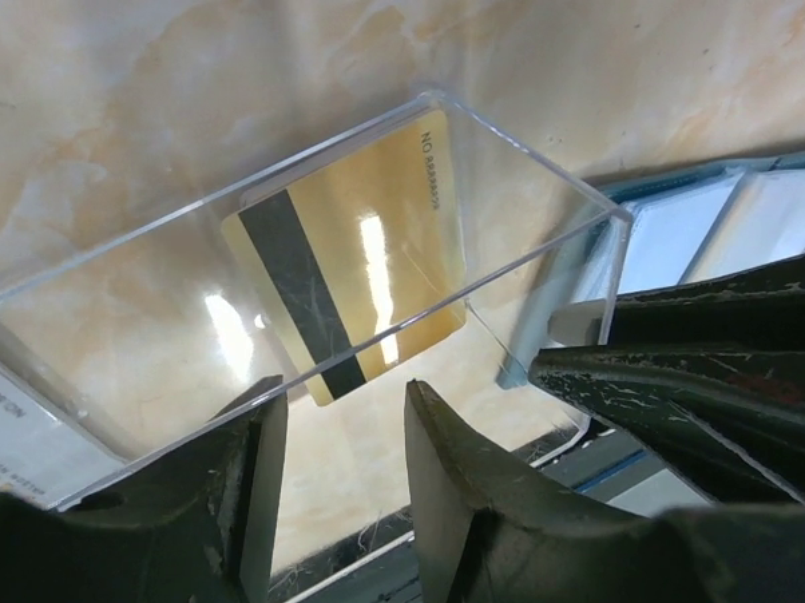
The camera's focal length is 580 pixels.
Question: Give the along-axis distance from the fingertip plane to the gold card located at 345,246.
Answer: 0.035 meters

